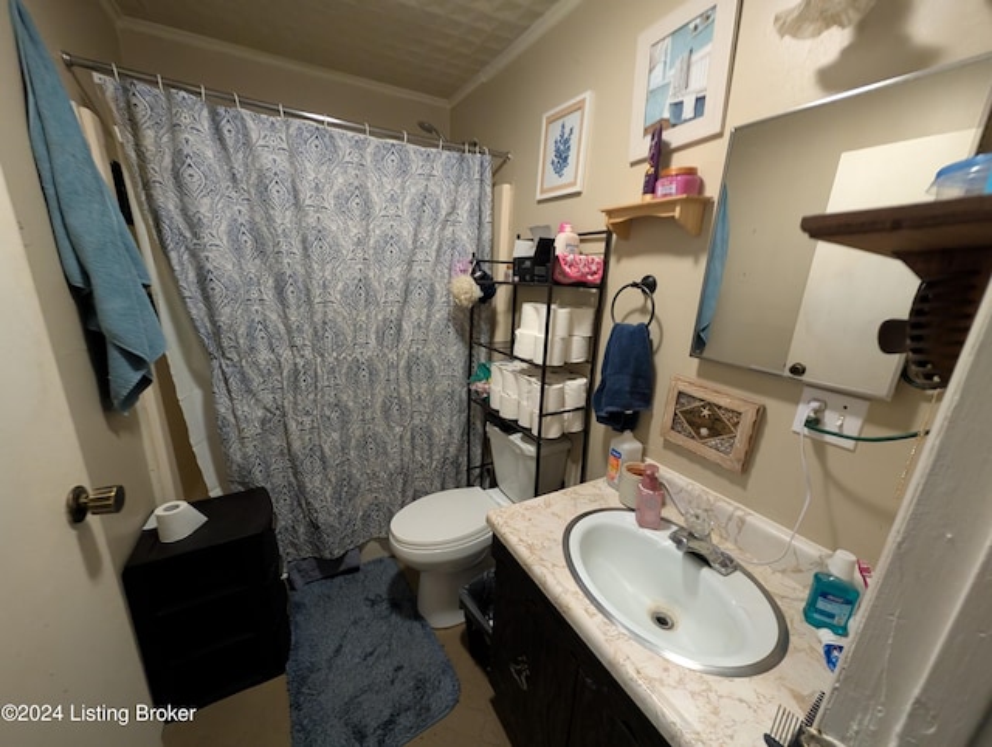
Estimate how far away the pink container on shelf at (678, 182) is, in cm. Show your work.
Endpoints: (655, 184), (702, 181)
Real size ≈ 12.2 cm
Apparent size = √((702 − 655)² + (184 − 181)²) = 47 px
Focal length ≈ 370 px
Depth = focal length × real size ÷ apparent size = 370 × 12.2 ÷ 47 = 96.0 cm
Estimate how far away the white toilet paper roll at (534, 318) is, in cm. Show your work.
Endpoints: (536, 302), (536, 334)
Real size ≈ 11.7 cm
Apparent size = 334 − 302 = 32 px
Depth = focal length × real size ÷ apparent size = 370 × 11.7 ÷ 32 = 135.3 cm
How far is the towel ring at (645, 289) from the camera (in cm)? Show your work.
Endpoints: (648, 274), (648, 326)
Real size ≈ 16.0 cm
Apparent size = 326 − 274 = 52 px
Depth = focal length × real size ÷ apparent size = 370 × 16.0 ÷ 52 = 113.8 cm
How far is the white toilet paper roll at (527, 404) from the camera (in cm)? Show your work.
Endpoints: (529, 375), (527, 428)
Real size ≈ 20.0 cm
Apparent size = √((529 − 527)² + (428 − 375)²) = 53 px
Depth = focal length × real size ÷ apparent size = 370 × 20.0 ÷ 53 = 139.6 cm
